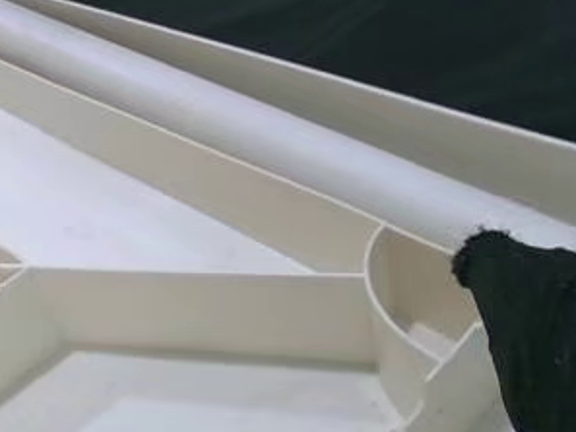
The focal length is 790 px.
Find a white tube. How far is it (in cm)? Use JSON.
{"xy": [414, 198], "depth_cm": 22.6}
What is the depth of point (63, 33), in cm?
35.7
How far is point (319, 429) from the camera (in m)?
0.201
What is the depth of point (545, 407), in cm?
8.2
